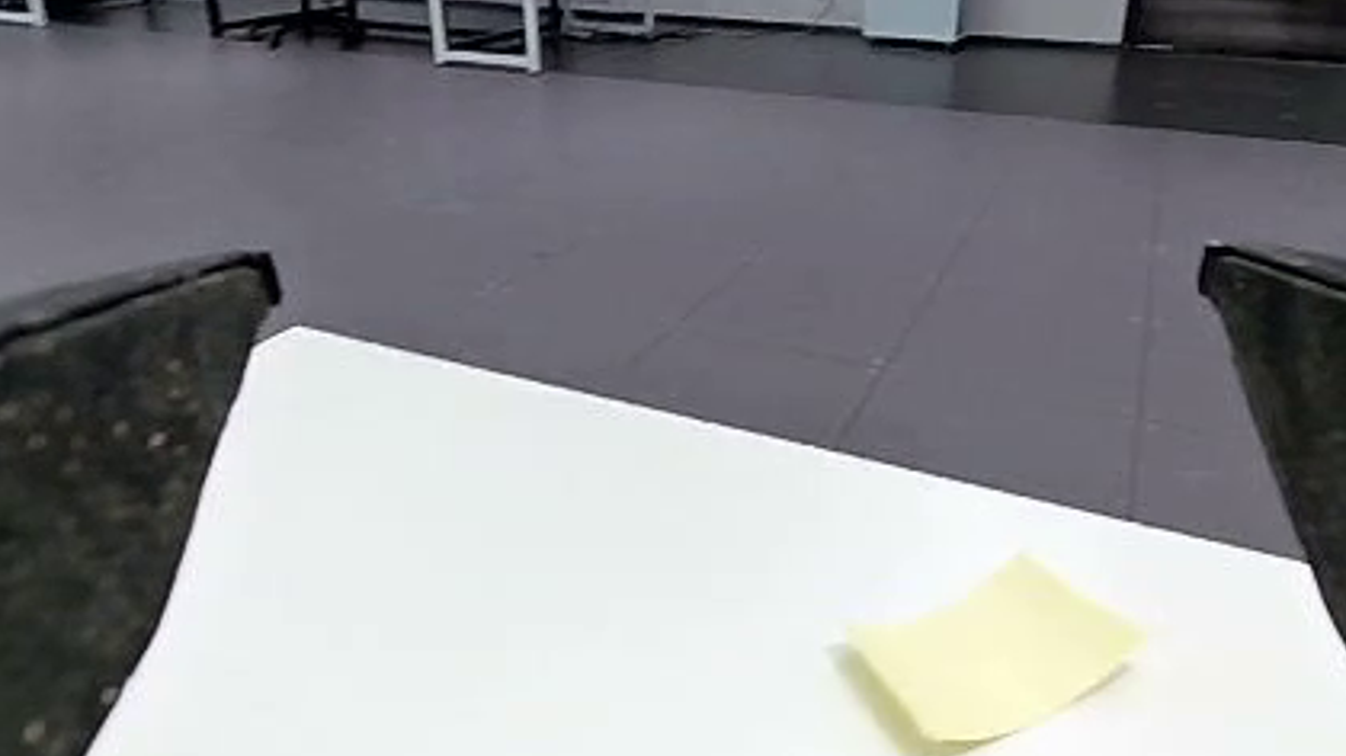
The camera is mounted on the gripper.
The yellow sticky note: how wide? Give it in centimeters. Number only. Answer: 4.8
Estimate the distance from the camera to the yellow sticky note. Give it in centimeters. Number only. Answer: 30.4
